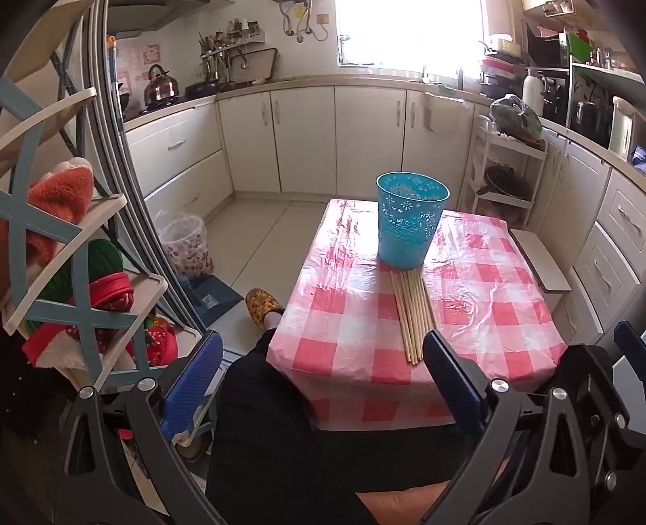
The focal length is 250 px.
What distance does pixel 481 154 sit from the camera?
921 mm

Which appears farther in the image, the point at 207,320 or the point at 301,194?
the point at 301,194

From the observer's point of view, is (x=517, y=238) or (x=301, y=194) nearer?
(x=517, y=238)

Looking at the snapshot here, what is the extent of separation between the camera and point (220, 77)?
1397 millimetres

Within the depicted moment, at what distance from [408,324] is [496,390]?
329mm

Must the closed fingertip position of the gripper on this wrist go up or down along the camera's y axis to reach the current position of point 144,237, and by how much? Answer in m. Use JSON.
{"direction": "up", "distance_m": 0.095}

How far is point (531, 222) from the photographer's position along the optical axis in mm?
954

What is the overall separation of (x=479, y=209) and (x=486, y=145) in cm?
33.8

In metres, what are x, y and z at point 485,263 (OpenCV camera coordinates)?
(0.370, 0.001, 0.476)

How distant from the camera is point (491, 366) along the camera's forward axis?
11.51 inches

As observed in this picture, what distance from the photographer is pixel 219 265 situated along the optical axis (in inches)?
46.36

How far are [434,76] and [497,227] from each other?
1370mm

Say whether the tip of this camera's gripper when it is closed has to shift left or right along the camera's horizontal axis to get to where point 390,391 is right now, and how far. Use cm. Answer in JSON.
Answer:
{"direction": "right", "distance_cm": 9.8}

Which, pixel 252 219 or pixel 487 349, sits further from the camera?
pixel 252 219

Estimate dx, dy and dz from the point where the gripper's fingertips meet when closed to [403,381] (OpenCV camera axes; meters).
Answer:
(0.113, 0.128, 0.170)

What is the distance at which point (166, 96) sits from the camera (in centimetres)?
102.0

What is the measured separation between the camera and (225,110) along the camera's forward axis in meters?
1.243

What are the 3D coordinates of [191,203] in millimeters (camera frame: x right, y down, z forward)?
(-736, -334, 1249)

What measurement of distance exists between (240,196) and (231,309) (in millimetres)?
988

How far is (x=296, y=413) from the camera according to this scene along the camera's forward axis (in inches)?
12.11

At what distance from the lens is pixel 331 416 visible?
1.161ft

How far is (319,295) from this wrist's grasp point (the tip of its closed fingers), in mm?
299

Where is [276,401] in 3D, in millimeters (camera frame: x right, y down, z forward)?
(-62, 192, 303)

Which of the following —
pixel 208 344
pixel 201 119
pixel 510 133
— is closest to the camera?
pixel 208 344

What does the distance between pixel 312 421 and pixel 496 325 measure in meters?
0.359

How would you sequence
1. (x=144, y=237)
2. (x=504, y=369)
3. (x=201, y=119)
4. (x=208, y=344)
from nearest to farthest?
(x=208, y=344) < (x=504, y=369) < (x=144, y=237) < (x=201, y=119)

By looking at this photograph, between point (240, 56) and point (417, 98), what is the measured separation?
52.64 inches
